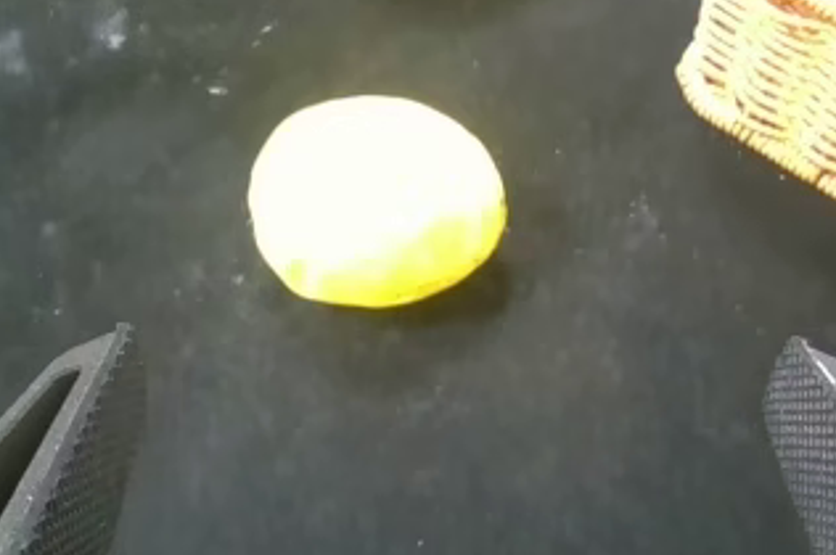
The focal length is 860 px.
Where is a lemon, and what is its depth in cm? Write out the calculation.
Pixel: (376, 199)
Edges: (247, 202), (506, 202)
Size in pixels = 506 - 247 = 259 px
Real size ≈ 8.1 cm
Distance = focal length × real size / size in pixels = 860 × 8.1 / 259 = 26.9 cm
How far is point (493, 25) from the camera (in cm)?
33.9
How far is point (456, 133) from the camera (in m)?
0.264
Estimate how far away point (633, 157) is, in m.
0.304
